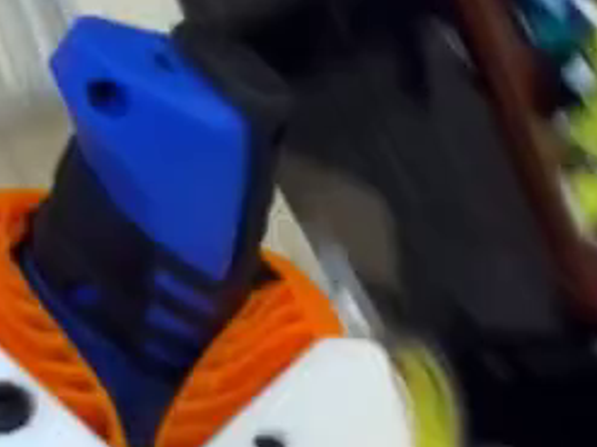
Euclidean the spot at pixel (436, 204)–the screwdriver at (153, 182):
8.6 feet
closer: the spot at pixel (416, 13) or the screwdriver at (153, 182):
the screwdriver at (153, 182)
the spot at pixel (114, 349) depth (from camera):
0.6 feet
